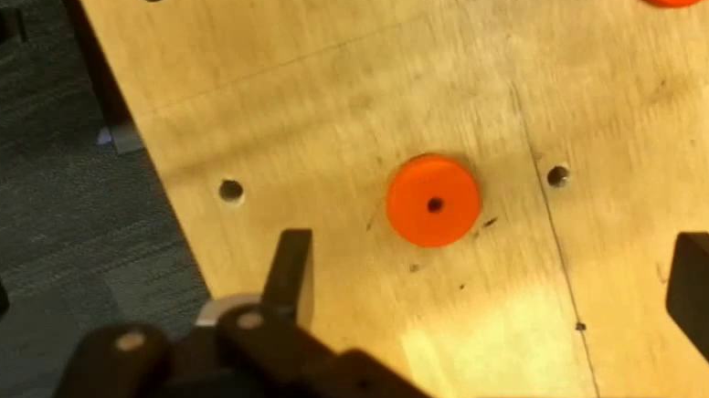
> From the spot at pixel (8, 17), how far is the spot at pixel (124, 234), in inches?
Measured point to point, the spot at pixel (8, 17) and the spot at pixel (124, 234) are 15.9 in apart.
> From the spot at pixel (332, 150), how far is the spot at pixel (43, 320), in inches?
Measured point to point, the spot at pixel (332, 150) and the spot at pixel (43, 320) are 45.2 in apart.
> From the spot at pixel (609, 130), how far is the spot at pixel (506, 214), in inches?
Measured point to point, the spot at pixel (609, 130) and the spot at pixel (506, 214) are 2.1 in apart.
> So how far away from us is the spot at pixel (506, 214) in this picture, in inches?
Looking through the camera, the spot at pixel (506, 214) is about 10.9 in away.
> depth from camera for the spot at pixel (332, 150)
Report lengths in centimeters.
In camera coordinates, the spot at pixel (332, 150) has a depth of 26.4 cm.
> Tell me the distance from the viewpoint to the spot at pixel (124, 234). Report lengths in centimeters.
The range from the camera to the spot at pixel (124, 234) is 120.7 cm.
